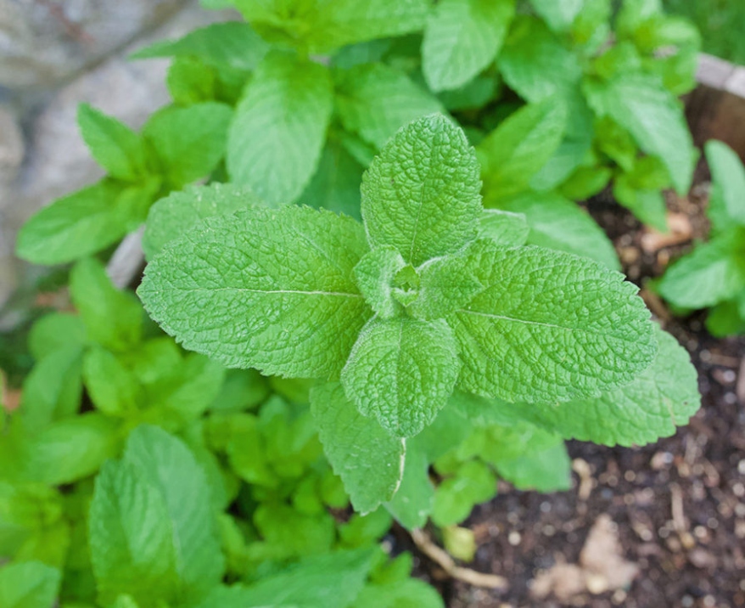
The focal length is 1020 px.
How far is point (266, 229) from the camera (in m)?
0.19
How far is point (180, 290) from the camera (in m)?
0.18
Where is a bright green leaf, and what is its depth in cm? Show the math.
Position in the image: (422, 191)
Edges: (407, 261), (439, 116)
Size in the image = √((439 - 407)² + (261 - 116)²) = 148 px
Physical size ≈ 2.7 cm
Distance = focal length × physical size / size in the image = 1020 × 2.7 / 148 = 18.6 cm
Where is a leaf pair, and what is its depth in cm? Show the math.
Position in the image: (411, 294)
Edges: (148, 268), (648, 323)
Size in the image = √((648 - 148)² + (323 - 268)²) = 503 px
Physical size ≈ 9.3 cm
Distance = focal length × physical size / size in the image = 1020 × 9.3 / 503 = 18.9 cm
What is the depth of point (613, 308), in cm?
18.0
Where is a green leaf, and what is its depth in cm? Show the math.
Position in the image: (264, 289)
Edges: (140, 286), (362, 298)
Size in the image = √((362 - 140)² + (298 - 286)²) = 222 px
Physical size ≈ 4.1 cm
Distance = focal length × physical size / size in the image = 1020 × 4.1 / 222 = 18.8 cm
